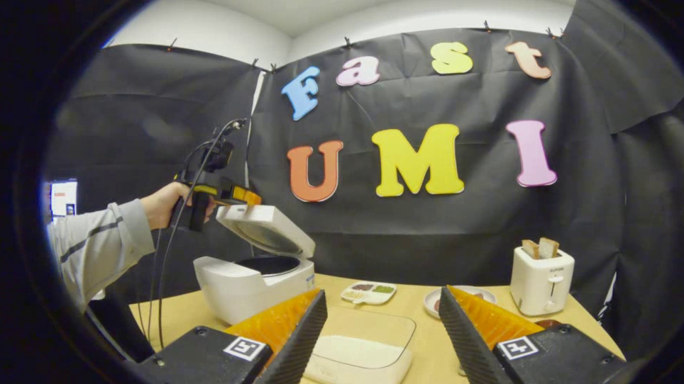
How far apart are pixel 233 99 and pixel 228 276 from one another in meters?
1.249

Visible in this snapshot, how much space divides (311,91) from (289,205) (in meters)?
0.732

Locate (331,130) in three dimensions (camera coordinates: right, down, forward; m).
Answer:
(-0.058, -0.346, 1.081)

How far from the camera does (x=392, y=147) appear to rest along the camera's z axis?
36.72 inches

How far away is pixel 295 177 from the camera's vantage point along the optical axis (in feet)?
3.751

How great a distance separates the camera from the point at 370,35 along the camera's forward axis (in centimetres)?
116.0

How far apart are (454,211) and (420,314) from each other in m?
0.477

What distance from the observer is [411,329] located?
1.348ft

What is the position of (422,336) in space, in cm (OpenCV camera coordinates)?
(16.0, 35.8, 37.3)

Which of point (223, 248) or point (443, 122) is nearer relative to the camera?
point (443, 122)

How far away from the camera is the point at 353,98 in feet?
3.429

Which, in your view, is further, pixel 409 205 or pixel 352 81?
pixel 352 81

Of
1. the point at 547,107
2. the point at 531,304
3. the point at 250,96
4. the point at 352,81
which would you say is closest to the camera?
the point at 531,304

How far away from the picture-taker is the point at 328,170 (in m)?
1.061

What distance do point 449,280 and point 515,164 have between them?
0.588m

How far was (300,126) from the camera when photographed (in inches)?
46.26

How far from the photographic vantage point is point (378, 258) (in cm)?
91.1

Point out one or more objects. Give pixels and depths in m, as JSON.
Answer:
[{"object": "cooker", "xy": [250, 288], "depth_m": 0.404}, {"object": "kitchen scale", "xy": [361, 358], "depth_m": 0.308}]
